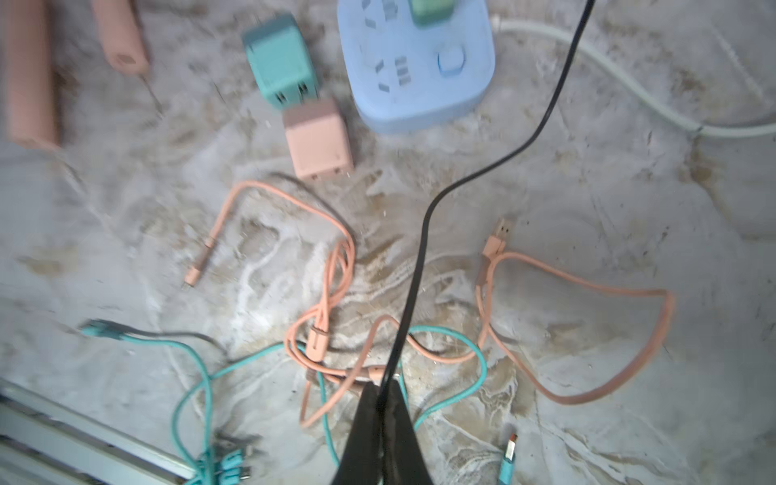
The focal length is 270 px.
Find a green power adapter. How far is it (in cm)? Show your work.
Position in the image: (276, 49)
Opposite edges: (253, 72), (308, 53)
Span in pixels = sqrt((308 - 253)**2 + (72 - 53)**2) = 58 px
Physical span ~ 4.1 cm
Depth = focal length * physical span / span in pixels = 270 * 4.1 / 58 = 19.1 cm
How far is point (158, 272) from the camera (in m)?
0.223
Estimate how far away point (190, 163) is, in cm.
22.1
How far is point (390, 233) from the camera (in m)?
0.208
